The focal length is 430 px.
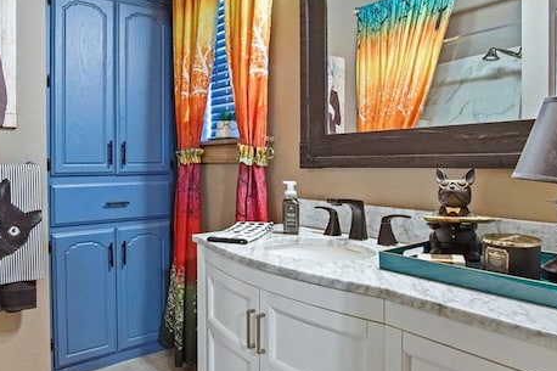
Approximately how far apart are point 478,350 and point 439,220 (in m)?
0.40

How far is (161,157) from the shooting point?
2.63m

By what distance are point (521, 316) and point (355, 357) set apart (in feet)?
1.28

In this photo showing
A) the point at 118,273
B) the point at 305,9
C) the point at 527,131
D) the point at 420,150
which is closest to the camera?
the point at 527,131

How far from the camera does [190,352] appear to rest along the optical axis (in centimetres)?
238

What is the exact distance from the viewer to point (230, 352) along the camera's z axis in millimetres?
1465

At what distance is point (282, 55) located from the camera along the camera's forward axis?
2.00 metres

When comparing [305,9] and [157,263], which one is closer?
[305,9]

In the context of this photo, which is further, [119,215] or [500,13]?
[119,215]

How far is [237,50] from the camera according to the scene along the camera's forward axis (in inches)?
80.9

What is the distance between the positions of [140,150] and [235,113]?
0.71 m

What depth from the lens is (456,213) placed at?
1.19m

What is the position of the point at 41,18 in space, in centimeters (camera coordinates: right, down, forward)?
(-116, -82, 198)

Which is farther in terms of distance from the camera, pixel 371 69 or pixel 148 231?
pixel 148 231

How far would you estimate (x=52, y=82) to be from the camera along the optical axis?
7.22ft

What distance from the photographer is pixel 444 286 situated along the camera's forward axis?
102cm

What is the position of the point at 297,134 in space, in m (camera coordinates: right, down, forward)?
(0.08, -0.23, 1.95)

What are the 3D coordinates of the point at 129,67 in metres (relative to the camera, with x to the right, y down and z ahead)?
(-0.89, -0.70, 2.47)

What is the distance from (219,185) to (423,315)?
5.45 feet

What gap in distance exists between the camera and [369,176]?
1679 mm

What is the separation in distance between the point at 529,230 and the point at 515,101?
0.36 metres

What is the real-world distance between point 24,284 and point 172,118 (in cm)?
127

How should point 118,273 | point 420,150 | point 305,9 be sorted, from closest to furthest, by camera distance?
point 420,150 < point 305,9 < point 118,273
